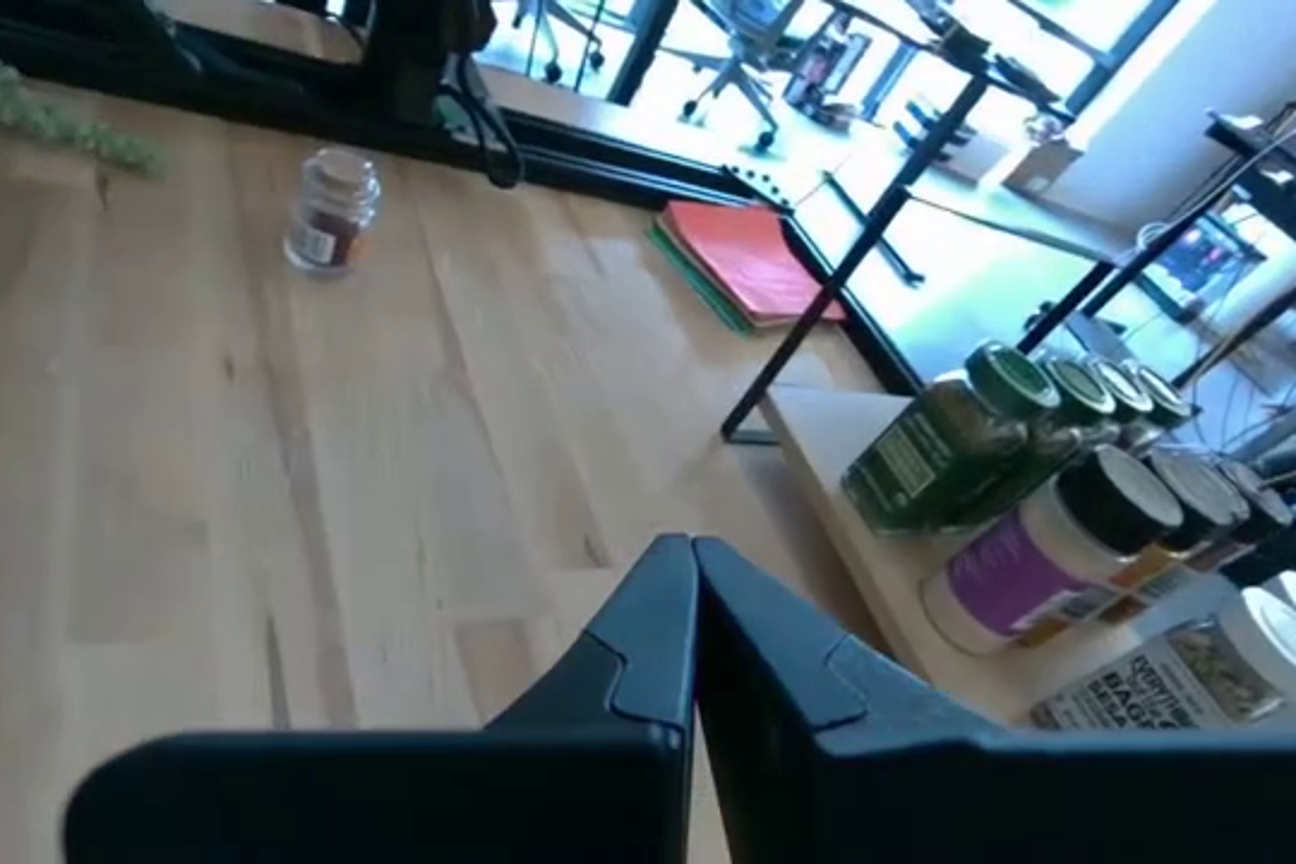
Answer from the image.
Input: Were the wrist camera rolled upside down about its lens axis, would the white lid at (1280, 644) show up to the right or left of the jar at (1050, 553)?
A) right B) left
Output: B) left
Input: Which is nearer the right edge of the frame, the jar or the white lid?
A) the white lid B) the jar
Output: A) the white lid
